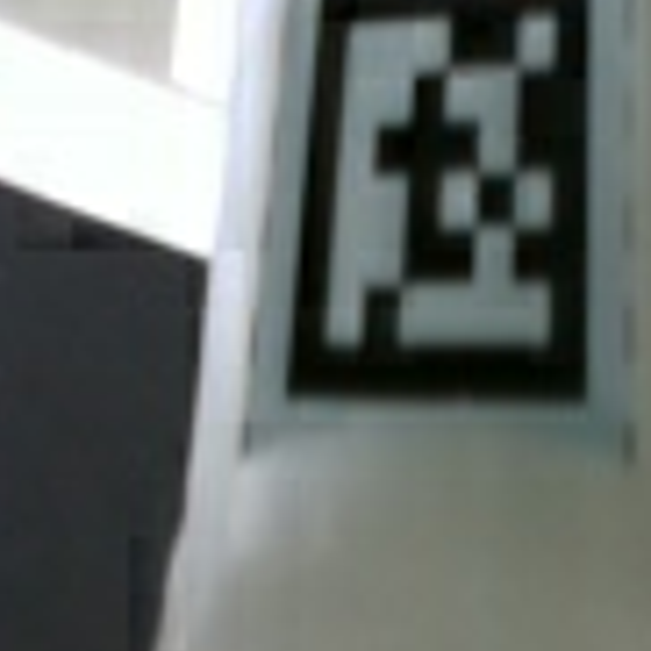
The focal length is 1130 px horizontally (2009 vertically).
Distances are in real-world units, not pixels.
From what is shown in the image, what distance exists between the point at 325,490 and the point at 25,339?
20.1cm

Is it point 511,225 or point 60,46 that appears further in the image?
point 60,46

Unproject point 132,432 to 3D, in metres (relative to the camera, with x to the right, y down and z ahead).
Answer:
(-0.046, 0.015, 0.272)

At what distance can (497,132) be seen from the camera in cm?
7.9

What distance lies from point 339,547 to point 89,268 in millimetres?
187

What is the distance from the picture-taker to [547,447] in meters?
0.070

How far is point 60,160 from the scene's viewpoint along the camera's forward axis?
18.6 centimetres

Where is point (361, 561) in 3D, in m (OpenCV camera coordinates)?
(0.002, 0.008, 0.066)

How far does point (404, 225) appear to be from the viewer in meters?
0.078

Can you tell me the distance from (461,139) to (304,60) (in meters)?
0.013

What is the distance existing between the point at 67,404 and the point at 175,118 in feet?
0.331

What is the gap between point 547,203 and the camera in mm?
76

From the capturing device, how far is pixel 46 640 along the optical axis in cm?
32.0

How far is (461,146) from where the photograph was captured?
79 millimetres

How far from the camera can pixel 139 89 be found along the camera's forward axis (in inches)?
7.00

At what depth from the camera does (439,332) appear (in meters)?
0.075

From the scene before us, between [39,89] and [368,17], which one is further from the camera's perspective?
[39,89]

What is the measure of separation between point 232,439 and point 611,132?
0.094 ft

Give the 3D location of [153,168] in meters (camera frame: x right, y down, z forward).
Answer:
(-0.028, -0.014, 0.185)
